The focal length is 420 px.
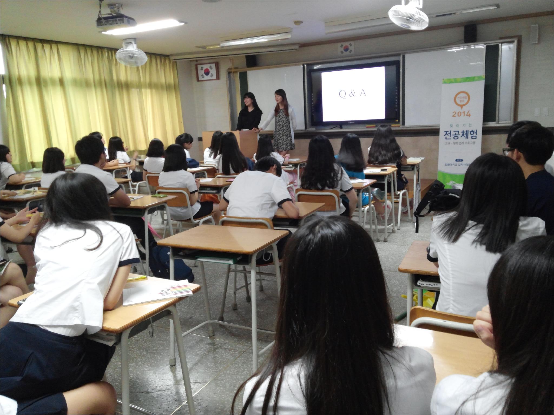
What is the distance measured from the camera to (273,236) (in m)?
2.42

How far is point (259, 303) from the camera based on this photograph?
328cm

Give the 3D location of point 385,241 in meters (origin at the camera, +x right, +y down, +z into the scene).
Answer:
(1.21, 0.38, 4.71)

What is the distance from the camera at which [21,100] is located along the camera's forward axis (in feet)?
20.8

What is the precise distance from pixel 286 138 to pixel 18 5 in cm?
437

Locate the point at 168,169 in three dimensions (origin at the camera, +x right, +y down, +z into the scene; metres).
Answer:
(-1.13, -0.40, 4.38)

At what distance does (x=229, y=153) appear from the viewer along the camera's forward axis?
5129mm

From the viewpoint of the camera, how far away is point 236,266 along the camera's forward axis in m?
3.47

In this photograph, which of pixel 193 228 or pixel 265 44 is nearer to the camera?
pixel 193 228

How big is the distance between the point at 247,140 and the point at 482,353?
671cm

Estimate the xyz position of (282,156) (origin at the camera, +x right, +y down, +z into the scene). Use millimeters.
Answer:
(77, -780, 6480)

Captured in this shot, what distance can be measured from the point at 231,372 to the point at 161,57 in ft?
25.3

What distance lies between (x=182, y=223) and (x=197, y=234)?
3.30m

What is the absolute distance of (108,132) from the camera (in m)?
7.62

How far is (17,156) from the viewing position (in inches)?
251

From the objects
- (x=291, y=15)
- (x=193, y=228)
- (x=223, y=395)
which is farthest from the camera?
(x=291, y=15)

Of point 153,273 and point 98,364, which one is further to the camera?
point 153,273

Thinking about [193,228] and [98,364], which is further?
[193,228]

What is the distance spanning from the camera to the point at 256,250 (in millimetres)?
2184

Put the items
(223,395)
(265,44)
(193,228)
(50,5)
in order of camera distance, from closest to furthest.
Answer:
(223,395)
(193,228)
(50,5)
(265,44)

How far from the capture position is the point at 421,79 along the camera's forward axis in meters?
7.16

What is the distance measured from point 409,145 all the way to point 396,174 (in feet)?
7.76

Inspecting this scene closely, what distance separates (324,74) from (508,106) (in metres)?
3.21
